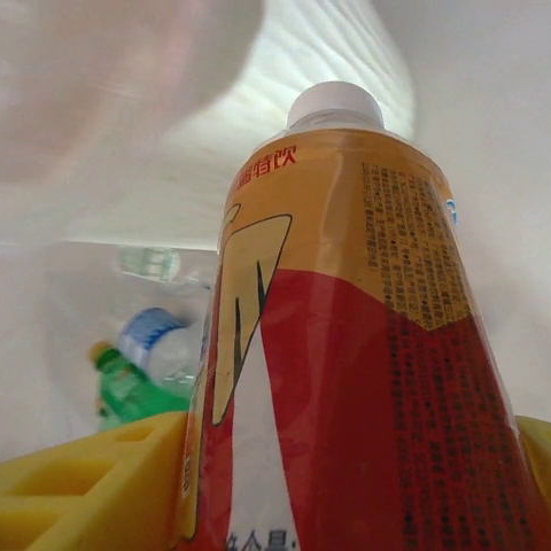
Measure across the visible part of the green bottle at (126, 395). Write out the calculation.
True size ~ 5.4 cm
Edge pixels: (111, 418), (143, 373)
Apparent size = sqrt((143 - 111)**2 + (418 - 373)**2) = 55 px
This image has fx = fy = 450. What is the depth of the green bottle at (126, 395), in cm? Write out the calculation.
Depth = focal length * true size / apparent size = 450 * 5.4 / 55 = 44.2 cm
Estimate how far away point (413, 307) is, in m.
0.08
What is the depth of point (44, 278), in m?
0.61
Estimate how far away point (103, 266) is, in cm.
54.6
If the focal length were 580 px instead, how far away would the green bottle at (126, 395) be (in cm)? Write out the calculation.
Depth = focal length * true size / apparent size = 580 * 5.4 / 55 = 56.9 cm
